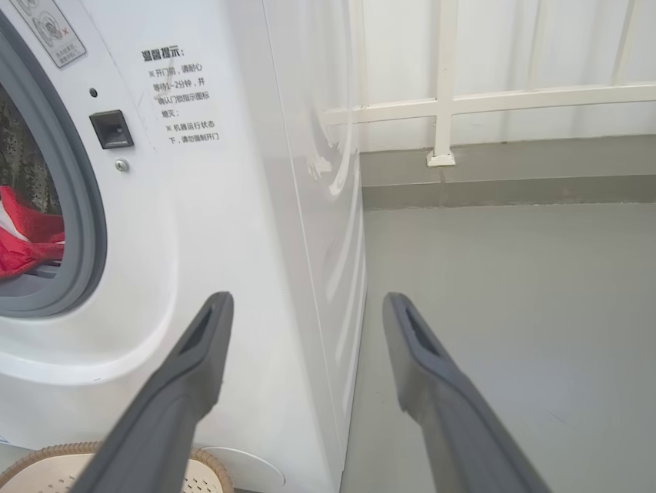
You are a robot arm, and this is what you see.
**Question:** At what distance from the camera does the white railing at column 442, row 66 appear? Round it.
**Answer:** I'd estimate 34 in.

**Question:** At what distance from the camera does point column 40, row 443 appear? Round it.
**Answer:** I'd estimate 19 in.

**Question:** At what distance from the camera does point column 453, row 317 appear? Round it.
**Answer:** I'd estimate 26 in.

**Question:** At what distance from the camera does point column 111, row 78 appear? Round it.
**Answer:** I'd estimate 8 in.

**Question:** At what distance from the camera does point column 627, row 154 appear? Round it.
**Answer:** I'd estimate 36 in.

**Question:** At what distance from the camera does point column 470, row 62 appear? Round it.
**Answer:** I'd estimate 35 in.

